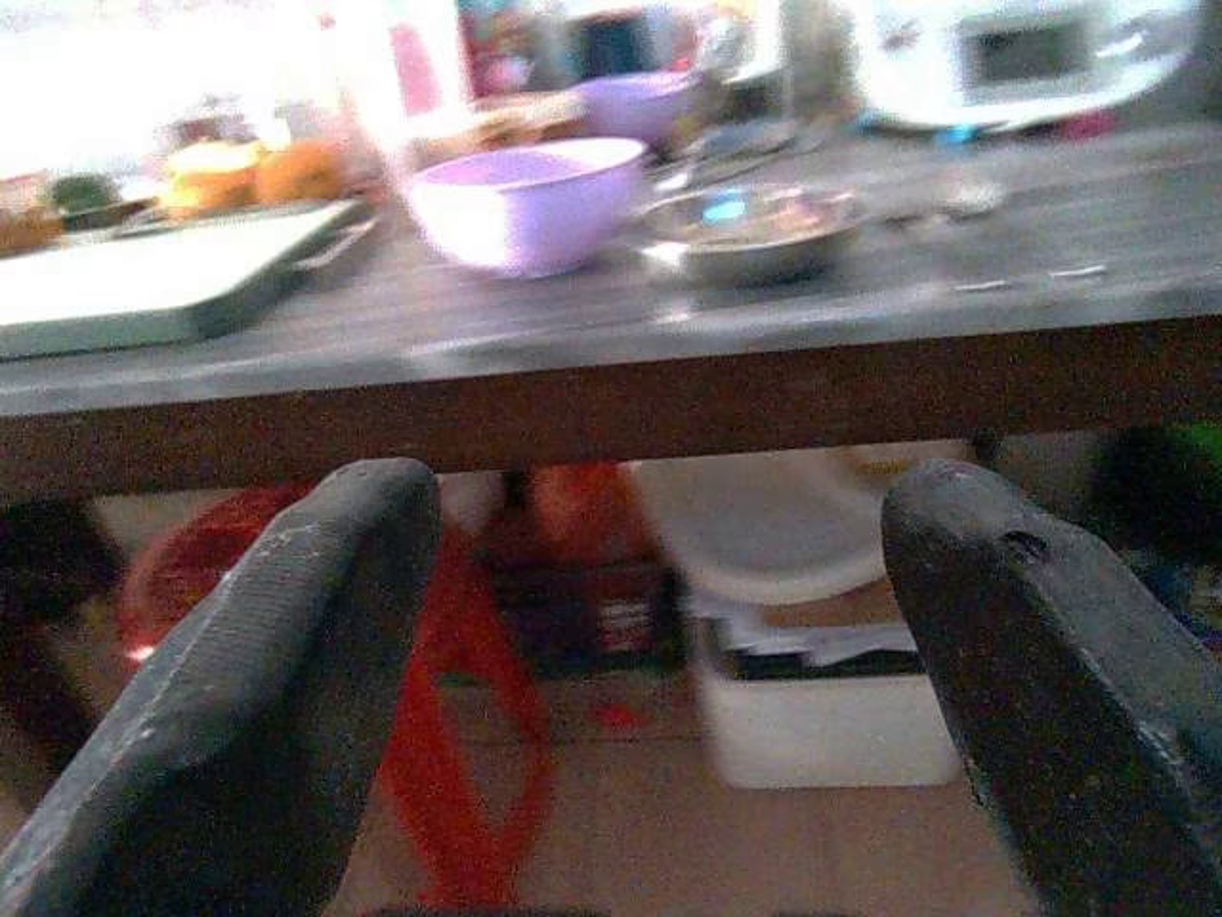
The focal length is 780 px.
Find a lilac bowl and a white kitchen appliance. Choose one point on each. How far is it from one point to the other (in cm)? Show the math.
Lilac bowl: at (520, 211), depth ≈ 42.5 cm
White kitchen appliance: at (1003, 65), depth ≈ 67.3 cm
Offset in the image plane ≈ 44.1 cm
Depth offset = 67.3 − 42.5 = 24.8 cm
Total distance = √(offset in the image plane² + depth offset²) = √(44.1² + 24.8²) = 50.6 cm
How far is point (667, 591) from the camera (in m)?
1.061
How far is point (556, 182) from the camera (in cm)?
41.9
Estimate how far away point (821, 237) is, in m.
0.392
